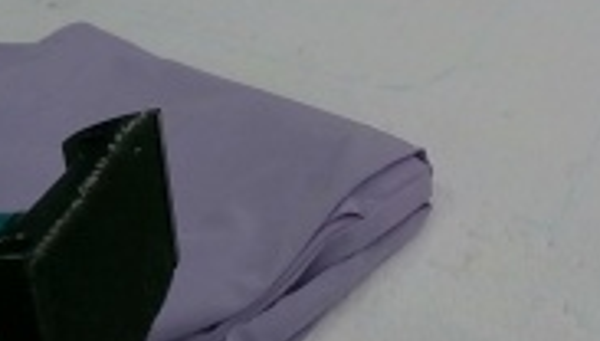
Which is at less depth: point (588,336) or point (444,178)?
Point (588,336)

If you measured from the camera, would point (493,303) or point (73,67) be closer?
Point (493,303)

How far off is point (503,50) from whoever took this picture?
Approximately 0.335 meters

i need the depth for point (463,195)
Approximately 0.265 meters

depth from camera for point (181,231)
Approximately 0.248 meters

